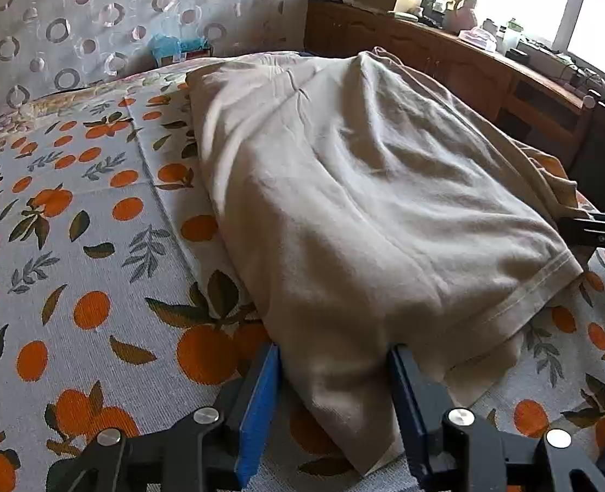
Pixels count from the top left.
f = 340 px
> What's the camera's distance to point (x=428, y=406)?
The distance from the camera to point (x=428, y=406) is 7.5 centimetres.
> Find the distance between point (x=485, y=373) and the camera.
The depth of point (x=485, y=373) is 12.1 centimetres.
> What's farther from the viewpoint: point (x=328, y=461) or point (x=118, y=307)?
Between point (x=118, y=307) and point (x=328, y=461), the one that lies farther from the camera is point (x=118, y=307).
> Is point (x=493, y=323) nearer to the camera than point (x=223, y=33), or the other way round?
Between point (x=223, y=33) and point (x=493, y=323), the one that comes first in depth is point (x=493, y=323).
> What's the z-distance of point (x=139, y=426) from the camera?
Seen from the camera, point (x=139, y=426) lies at a depth of 10.3 centimetres.
